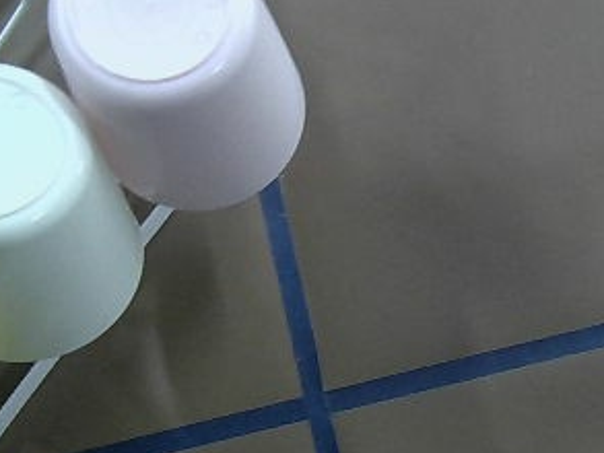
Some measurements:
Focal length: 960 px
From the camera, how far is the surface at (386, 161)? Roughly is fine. 42 centimetres
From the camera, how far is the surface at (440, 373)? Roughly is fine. 40 centimetres
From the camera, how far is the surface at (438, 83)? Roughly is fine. 42 centimetres
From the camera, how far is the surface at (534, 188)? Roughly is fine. 41 centimetres
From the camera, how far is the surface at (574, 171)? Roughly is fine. 41 centimetres
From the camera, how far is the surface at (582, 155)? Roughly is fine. 41 centimetres
